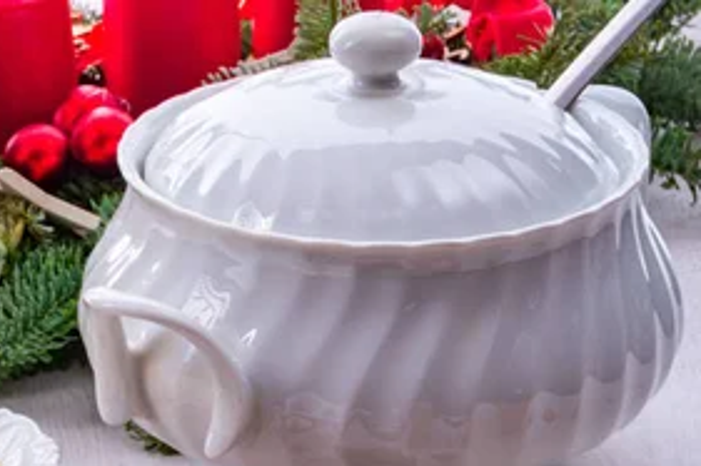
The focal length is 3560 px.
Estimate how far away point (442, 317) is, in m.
1.351
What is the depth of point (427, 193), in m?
1.346
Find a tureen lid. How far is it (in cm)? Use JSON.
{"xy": [382, 145], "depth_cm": 135.6}
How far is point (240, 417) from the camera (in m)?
1.379
